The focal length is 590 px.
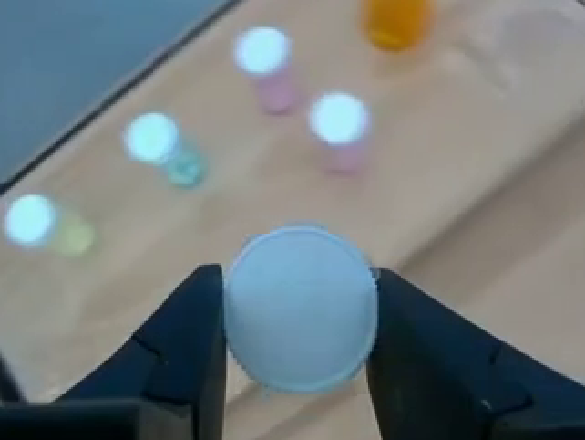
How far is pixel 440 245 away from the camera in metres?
0.378

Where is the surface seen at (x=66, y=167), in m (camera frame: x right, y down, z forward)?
(-0.148, -0.034, 0.374)

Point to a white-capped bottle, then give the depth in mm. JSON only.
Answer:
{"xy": [299, 307], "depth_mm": 100}

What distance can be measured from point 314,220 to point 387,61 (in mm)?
108

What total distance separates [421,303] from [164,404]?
46 millimetres

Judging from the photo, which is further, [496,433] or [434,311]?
[434,311]

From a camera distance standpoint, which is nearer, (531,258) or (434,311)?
(434,311)

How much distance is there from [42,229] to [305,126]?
0.163m

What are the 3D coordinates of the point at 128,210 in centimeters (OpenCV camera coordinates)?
(-10.3, -0.6, 36.2)

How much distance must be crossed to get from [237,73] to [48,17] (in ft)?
4.256

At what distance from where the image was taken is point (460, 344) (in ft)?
0.257

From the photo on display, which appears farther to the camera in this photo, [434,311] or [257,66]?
[257,66]

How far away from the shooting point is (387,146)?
35.2cm

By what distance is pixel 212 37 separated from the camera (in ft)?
1.254

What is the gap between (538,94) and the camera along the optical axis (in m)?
0.347

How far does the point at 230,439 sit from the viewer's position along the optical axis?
36.8 centimetres

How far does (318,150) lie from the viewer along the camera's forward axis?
356 millimetres

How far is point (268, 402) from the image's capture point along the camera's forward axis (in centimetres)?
37.0
